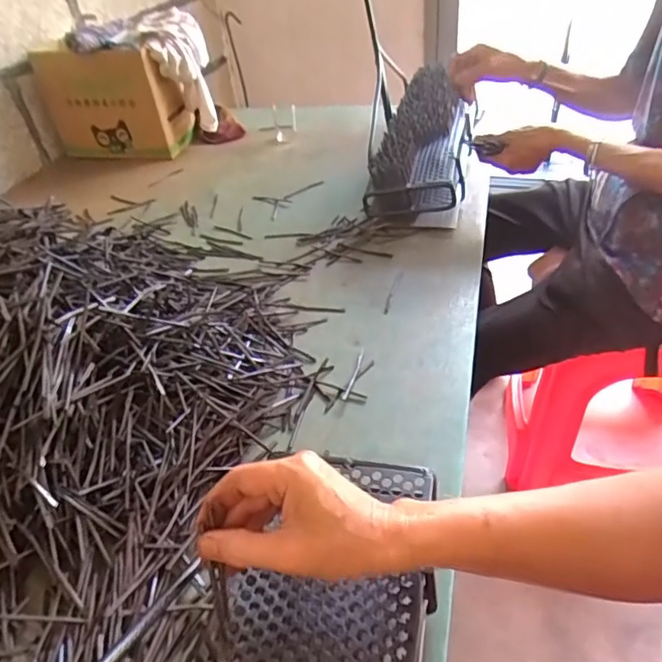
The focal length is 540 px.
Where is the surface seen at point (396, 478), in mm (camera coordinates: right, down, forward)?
(55, 122, 448)

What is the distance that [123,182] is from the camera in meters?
1.252

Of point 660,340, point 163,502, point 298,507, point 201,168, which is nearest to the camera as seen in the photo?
point 298,507

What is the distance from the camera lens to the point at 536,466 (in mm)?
1096

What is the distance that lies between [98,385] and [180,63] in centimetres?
96.6

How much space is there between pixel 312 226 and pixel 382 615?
0.720m

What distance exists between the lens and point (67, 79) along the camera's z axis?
125.2 centimetres

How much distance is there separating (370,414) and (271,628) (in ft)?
0.902

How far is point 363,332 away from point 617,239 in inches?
17.35

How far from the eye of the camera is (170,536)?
19.82 inches

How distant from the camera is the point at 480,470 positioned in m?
1.256

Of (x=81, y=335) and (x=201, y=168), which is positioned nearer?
(x=81, y=335)

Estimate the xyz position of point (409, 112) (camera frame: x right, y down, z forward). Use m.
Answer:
(0.159, -0.443, 1.096)

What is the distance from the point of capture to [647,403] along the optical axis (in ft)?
4.492

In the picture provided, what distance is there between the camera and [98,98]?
1.263 m

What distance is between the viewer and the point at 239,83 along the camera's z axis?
2270 millimetres

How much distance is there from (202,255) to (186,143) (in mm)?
579

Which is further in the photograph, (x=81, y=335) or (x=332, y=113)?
(x=332, y=113)

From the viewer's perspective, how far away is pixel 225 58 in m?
2.211

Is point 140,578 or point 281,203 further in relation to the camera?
point 281,203

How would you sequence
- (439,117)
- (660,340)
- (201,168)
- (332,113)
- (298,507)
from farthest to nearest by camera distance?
(332,113)
(201,168)
(439,117)
(660,340)
(298,507)

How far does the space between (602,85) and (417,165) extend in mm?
433

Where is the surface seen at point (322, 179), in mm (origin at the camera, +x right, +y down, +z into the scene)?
(-17, -317, 1131)
